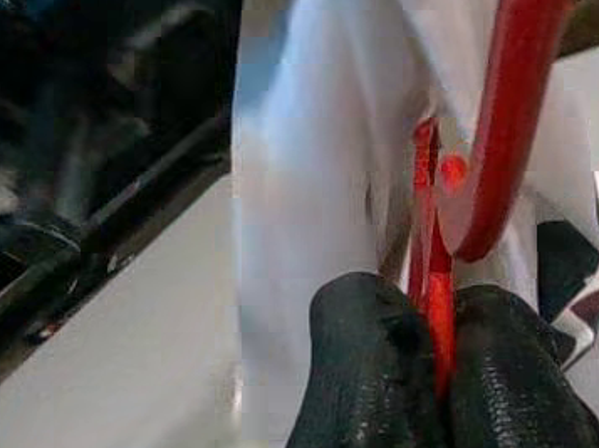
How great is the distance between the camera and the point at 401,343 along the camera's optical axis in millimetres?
72

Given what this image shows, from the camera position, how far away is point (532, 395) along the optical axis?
0.063 m

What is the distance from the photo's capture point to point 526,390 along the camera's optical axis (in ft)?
0.210

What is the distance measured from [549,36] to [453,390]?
0.037 metres

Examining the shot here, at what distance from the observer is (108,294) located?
2.675 feet

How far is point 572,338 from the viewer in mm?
286

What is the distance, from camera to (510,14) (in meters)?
0.053

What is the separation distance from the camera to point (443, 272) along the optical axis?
83mm

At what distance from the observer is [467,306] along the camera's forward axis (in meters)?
0.081

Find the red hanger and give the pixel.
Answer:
(537, 19)

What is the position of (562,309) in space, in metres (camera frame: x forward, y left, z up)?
(0.290, -0.116, -0.038)

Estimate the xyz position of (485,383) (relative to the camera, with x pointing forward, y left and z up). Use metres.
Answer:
(0.067, -0.019, -0.016)
